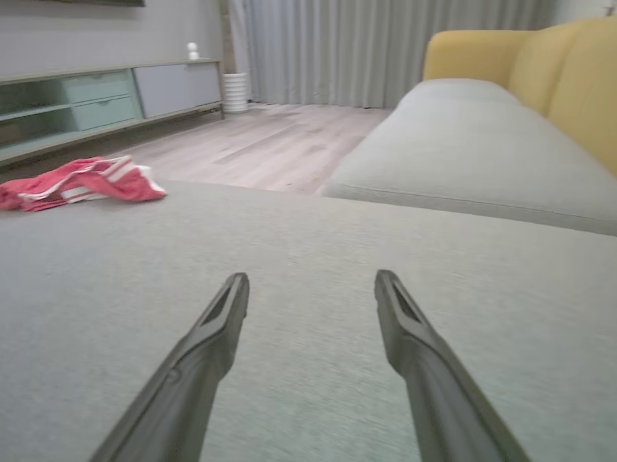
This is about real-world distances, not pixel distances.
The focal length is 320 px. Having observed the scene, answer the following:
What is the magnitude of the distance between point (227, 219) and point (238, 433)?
24.4 centimetres

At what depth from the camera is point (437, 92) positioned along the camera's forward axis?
1609mm

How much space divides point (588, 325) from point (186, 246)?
1.091 ft

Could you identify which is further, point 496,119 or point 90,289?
point 496,119

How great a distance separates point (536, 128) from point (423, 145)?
1.359 ft

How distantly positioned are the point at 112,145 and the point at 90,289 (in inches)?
98.69

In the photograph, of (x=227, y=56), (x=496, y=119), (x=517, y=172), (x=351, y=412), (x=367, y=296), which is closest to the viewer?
(x=351, y=412)

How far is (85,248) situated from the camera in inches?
12.47

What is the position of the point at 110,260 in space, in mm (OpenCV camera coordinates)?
(-185, 28, 292)

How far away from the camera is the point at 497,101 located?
1345 mm

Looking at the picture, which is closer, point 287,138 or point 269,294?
point 269,294

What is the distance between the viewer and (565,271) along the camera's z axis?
0.877 ft

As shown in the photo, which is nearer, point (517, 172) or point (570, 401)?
point (570, 401)

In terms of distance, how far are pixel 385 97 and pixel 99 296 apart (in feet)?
12.293

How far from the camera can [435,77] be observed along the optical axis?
254.1 centimetres

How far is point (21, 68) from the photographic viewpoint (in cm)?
182.3

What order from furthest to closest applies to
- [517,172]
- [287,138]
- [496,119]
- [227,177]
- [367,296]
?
[287,138] > [227,177] > [496,119] > [517,172] > [367,296]

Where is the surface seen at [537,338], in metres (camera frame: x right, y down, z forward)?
(0.150, 0.070, 0.200)

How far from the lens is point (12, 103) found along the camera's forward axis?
5.550ft

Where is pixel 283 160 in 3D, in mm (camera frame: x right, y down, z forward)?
(-150, -413, 1910)

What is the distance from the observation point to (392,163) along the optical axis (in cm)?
62.9

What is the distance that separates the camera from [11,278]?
0.914ft

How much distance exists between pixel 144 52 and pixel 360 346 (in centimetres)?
310.3
